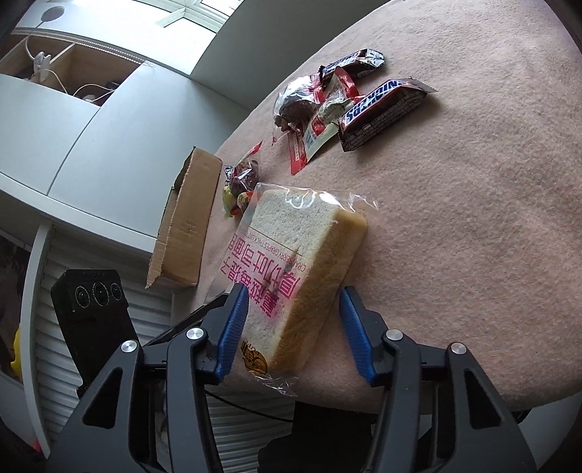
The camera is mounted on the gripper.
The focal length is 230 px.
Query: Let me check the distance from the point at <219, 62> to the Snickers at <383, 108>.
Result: 78.9 centimetres.
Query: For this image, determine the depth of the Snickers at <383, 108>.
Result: 12.2 centimetres.
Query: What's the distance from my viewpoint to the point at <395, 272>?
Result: 10.5 centimetres.
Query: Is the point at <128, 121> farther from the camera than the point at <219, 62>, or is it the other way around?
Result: The point at <219, 62>.
